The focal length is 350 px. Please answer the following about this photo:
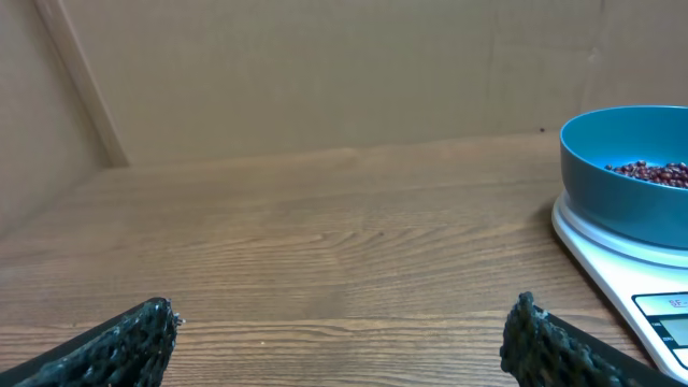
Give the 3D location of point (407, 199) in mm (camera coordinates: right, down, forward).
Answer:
(81, 6, 453)

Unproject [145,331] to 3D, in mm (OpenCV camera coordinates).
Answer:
(-48, 33, 83)

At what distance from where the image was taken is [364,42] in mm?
534

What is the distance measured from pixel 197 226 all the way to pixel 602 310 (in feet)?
1.458

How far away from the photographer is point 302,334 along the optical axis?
11.57 inches

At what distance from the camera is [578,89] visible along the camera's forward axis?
0.549 m

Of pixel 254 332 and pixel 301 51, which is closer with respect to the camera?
pixel 254 332

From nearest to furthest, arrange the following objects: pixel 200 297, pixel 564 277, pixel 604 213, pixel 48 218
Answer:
pixel 604 213
pixel 564 277
pixel 200 297
pixel 48 218

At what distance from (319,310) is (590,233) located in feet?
0.816

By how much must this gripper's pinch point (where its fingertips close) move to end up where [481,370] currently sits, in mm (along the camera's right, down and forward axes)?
(98, 92, 153)

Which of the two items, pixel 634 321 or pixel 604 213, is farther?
pixel 604 213

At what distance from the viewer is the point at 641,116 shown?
13.76 inches

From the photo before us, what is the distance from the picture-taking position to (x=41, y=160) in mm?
563

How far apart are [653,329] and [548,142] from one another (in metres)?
0.366

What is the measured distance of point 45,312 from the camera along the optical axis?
0.355 metres

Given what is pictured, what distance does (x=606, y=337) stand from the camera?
25.8 cm

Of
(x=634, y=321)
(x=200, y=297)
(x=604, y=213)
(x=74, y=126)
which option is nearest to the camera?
(x=634, y=321)

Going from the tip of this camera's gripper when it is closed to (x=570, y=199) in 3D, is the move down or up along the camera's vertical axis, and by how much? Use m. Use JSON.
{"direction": "up", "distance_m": 0.029}

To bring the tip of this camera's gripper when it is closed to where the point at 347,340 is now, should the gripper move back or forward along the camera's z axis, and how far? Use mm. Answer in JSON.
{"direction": "forward", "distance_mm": 188}

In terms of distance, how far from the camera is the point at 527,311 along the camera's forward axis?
0.293ft

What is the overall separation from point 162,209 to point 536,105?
608mm

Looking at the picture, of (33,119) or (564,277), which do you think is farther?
(33,119)

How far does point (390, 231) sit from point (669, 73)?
0.513 metres

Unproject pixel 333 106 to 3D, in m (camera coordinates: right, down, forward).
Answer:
(-0.019, -0.148, 0.590)

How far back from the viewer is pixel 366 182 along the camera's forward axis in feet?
1.655

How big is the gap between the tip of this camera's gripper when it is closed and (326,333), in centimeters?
21.4

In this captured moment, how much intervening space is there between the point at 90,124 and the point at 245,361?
59.2 cm
